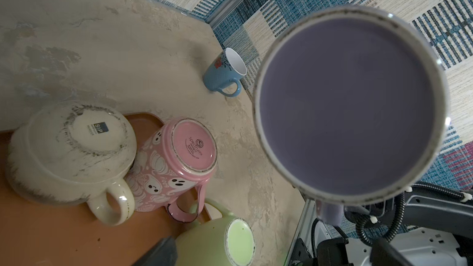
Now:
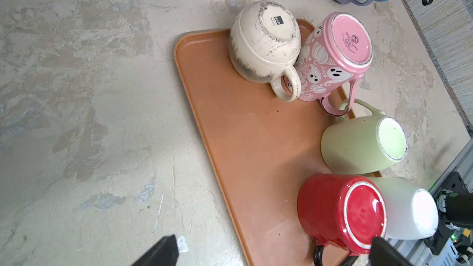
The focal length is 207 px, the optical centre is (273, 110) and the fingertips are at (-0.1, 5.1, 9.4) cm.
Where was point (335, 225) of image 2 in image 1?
out of view
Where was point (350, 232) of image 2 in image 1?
out of view
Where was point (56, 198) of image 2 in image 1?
out of view
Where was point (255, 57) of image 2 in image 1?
[52, 180]
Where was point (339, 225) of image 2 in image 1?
out of view
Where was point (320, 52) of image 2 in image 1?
[159, 162]
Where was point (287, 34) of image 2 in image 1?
[113, 144]
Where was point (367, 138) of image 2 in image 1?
[216, 249]
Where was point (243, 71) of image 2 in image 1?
[32, 197]
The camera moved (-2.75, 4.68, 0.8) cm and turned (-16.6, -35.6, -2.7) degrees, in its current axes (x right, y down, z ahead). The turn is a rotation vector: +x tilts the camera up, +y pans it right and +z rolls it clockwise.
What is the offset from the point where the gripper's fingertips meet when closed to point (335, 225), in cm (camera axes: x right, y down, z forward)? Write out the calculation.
Match in image 1: out of view, so can't triangulate
Depth: about 23.8 cm
Right of the camera: about 7.1 cm
Down from the camera: about 12.3 cm
From the fingertips = (right, down, depth) - fingertips = (7.1, 12.3, 23.8) - (-0.1, 5.1, 9.4) = (7.2, 7.2, 14.4) cm
Is that point where the fingertips would close? no
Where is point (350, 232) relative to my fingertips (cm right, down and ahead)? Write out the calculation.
Match in image 1: out of view, so can't triangulate
Depth: about 23.2 cm
Right of the camera: about 8.7 cm
Down from the camera: about 12.8 cm
From the fingertips = (right, down, depth) - fingertips = (8.7, 12.8, 23.2) - (-0.1, 5.1, 9.4) = (8.8, 7.7, 13.8) cm
Is that point where the fingertips would close? no
